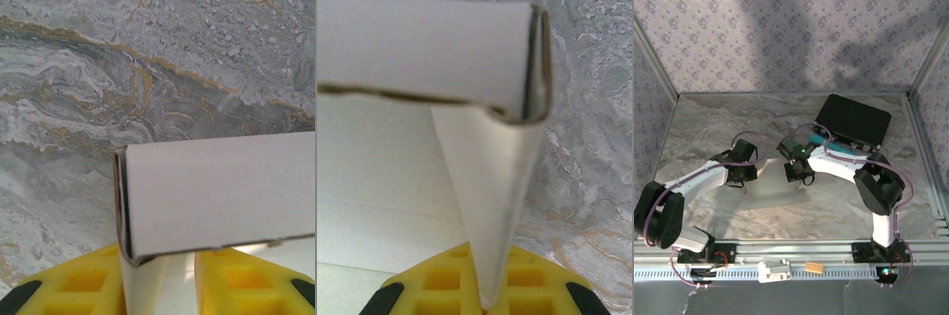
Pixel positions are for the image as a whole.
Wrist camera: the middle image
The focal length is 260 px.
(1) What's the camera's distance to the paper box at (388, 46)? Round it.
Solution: 10 centimeters, roughly.
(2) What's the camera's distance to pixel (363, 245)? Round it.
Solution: 13 centimeters, roughly.
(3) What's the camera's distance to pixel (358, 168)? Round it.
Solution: 12 centimeters, roughly.
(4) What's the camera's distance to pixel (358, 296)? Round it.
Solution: 14 centimeters, roughly.
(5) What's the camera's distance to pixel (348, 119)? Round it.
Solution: 11 centimeters, roughly.
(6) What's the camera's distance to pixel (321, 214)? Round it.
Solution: 12 centimeters, roughly.
